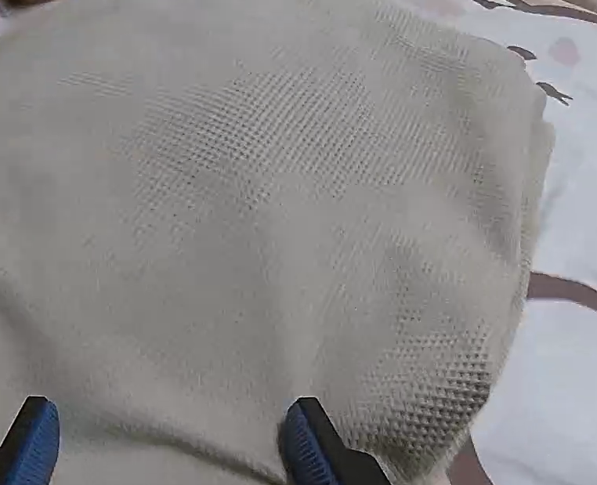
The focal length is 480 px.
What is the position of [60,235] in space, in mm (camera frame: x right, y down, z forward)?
(-67, -3, 126)

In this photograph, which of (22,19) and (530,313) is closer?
(530,313)

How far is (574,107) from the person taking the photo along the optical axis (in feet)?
0.860

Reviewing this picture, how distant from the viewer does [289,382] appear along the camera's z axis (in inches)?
4.38

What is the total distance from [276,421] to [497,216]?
9.3 centimetres

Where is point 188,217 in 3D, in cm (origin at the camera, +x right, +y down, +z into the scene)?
(-3.0, -0.7, 12.9)

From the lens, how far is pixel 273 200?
0.131 metres

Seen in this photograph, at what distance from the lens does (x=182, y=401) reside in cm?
10.6

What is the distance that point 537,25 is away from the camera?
34.7 centimetres

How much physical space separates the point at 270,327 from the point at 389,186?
57 millimetres

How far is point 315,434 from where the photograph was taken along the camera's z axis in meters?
0.095

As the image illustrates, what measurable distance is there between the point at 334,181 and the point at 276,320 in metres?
0.046

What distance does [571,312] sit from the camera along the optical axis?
0.160 m

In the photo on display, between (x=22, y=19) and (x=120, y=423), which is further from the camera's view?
(x=22, y=19)

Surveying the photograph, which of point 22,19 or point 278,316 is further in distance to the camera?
point 22,19

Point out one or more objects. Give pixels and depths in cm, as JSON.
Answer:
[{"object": "folded beige waffle-knit garment", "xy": [210, 217], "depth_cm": 12.8}]

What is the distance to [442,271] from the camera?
0.128m

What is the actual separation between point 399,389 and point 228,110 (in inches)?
3.68
